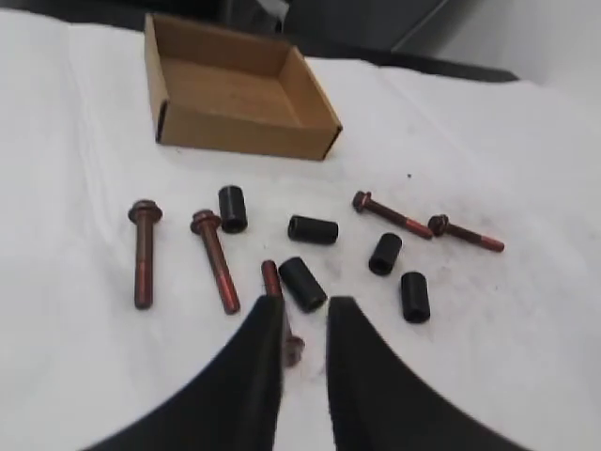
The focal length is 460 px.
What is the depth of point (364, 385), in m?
0.077
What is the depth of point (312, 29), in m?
1.160
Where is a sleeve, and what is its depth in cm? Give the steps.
Position in the image: (302, 283)
Endpoints: (285, 260), (317, 308)
Span in the image = sqrt((317 - 285)**2 + (308 - 260)**2) = 58 px
Real span ~ 3.6 cm
Depth = focal length * real span / span in the image = 460 * 3.6 / 58 = 28.6 cm
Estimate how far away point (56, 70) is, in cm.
38.3
